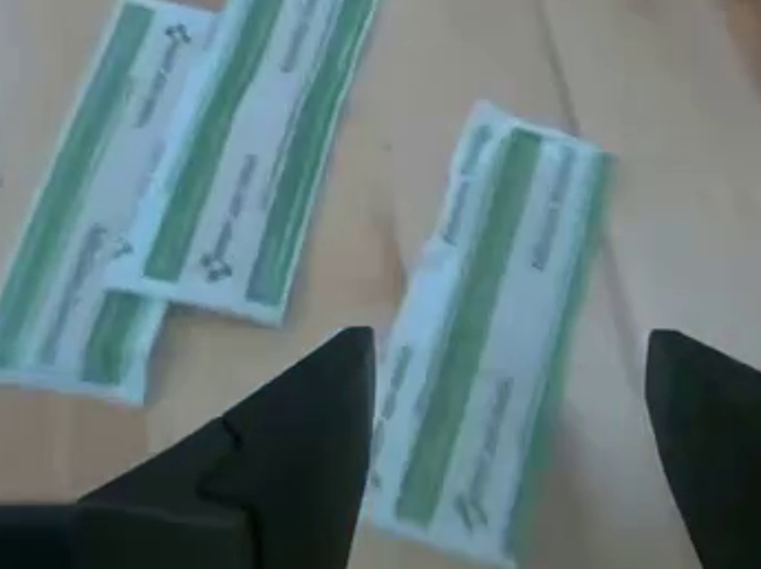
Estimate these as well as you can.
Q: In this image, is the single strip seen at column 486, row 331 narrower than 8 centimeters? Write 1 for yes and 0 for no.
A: 1
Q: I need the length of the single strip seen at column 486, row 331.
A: 8.9 centimeters
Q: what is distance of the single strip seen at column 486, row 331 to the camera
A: 14.3 centimeters
